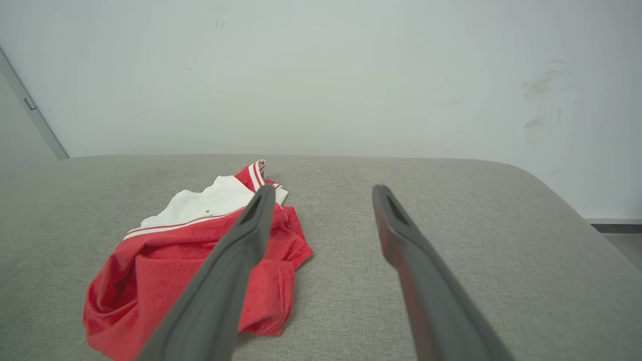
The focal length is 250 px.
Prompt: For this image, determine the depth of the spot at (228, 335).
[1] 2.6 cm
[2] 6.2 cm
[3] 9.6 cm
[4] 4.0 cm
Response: 2

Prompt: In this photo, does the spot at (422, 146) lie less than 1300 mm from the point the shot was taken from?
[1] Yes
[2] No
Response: 1

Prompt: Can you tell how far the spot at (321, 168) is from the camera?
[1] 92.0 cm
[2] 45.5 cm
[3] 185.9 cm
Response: 2

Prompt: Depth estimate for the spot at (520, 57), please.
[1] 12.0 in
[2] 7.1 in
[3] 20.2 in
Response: 3

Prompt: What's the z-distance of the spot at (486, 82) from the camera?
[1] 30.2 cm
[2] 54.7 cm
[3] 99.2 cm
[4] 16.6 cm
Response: 2

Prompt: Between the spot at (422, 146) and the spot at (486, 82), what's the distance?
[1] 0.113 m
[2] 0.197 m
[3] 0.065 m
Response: 2

